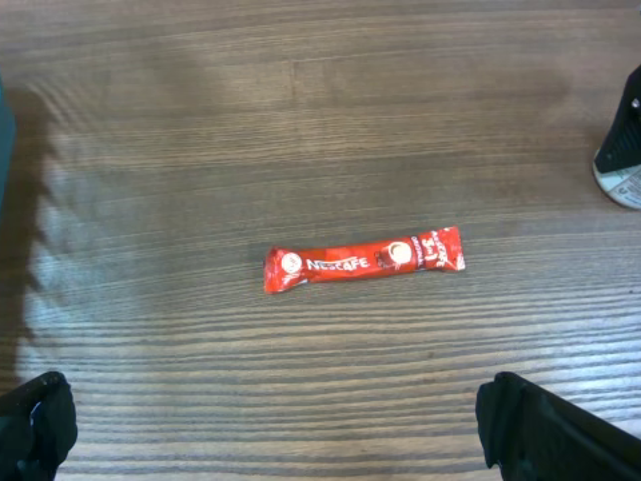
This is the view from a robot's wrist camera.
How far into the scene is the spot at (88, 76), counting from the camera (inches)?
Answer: Maybe 14.4 inches.
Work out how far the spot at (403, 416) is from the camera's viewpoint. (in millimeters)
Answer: Its depth is about 309 millimeters.
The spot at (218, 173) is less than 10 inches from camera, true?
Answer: no
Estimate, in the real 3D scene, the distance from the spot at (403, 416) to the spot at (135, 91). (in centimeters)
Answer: roughly 34.0 centimeters
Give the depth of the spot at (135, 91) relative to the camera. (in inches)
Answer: Its depth is about 14.4 inches.
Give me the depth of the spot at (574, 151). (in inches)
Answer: I'd say 15.6 inches.
